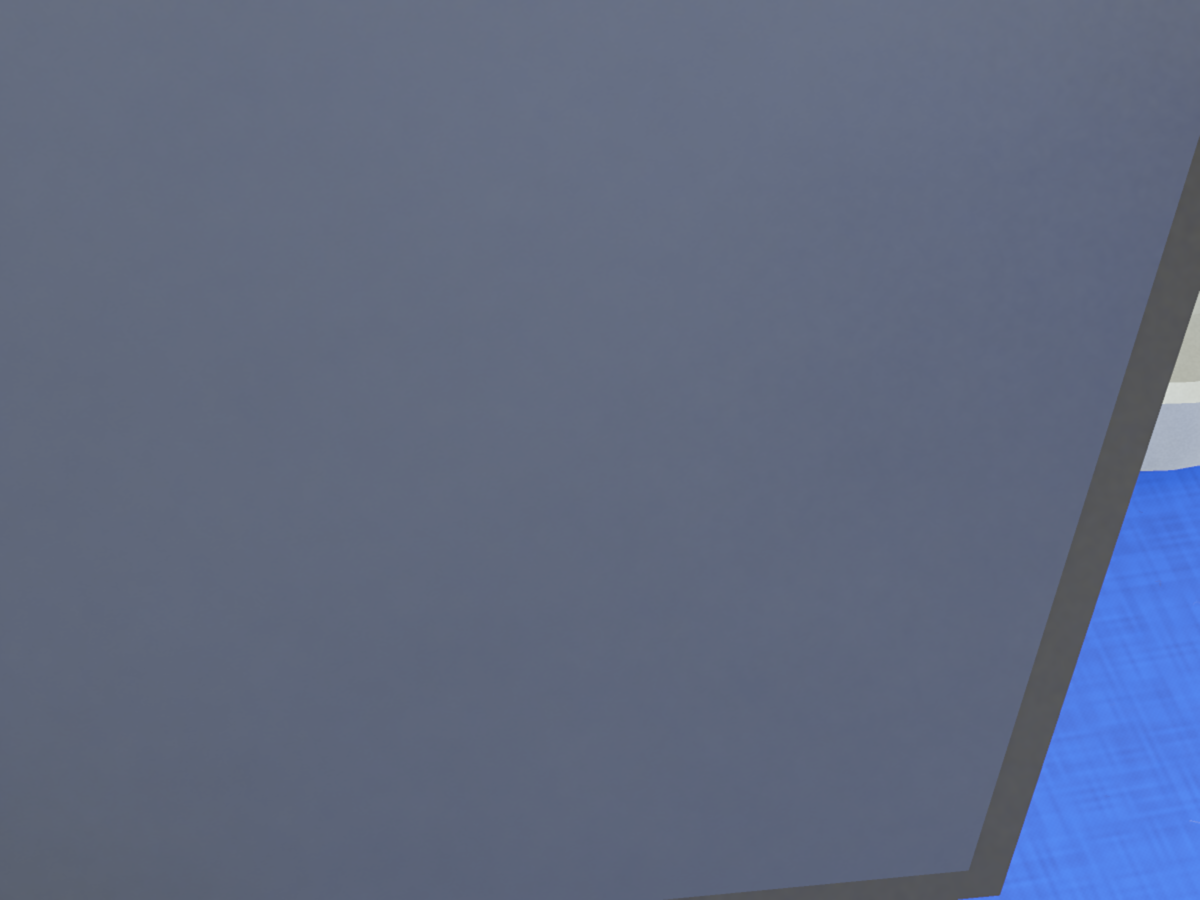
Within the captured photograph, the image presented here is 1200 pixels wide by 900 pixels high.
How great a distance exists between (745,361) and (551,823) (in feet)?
0.41

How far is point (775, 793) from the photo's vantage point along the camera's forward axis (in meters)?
0.60

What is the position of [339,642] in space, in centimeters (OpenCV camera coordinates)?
(-4.5, 3.3, 54.1)

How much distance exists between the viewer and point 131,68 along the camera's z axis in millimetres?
439

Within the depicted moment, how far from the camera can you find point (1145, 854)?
30.57 inches

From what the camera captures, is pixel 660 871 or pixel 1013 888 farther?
pixel 1013 888

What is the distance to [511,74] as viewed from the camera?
45.2cm

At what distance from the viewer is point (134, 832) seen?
57.0 centimetres

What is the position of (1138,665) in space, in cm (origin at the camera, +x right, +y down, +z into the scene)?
(14.2, 5.7, 81.9)

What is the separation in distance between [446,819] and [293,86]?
18.5cm

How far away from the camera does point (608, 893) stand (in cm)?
61.3

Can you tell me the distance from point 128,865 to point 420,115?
18.6 cm

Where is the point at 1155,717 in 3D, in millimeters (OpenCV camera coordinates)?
(144, 69, 807)

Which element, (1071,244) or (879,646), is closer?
(1071,244)

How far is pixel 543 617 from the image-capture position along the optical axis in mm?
546

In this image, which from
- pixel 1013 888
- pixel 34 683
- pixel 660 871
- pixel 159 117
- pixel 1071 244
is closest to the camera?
pixel 159 117

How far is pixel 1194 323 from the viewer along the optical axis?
0.86m

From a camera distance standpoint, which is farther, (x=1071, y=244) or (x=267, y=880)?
(x=267, y=880)

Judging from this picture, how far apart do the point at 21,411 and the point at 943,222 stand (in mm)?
148

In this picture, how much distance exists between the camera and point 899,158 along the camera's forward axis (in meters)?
0.48

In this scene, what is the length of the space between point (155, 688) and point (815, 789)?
0.442 ft

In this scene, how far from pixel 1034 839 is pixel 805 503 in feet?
0.88

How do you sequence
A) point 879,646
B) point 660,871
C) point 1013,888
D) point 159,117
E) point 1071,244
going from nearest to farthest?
point 159,117 → point 1071,244 → point 879,646 → point 660,871 → point 1013,888
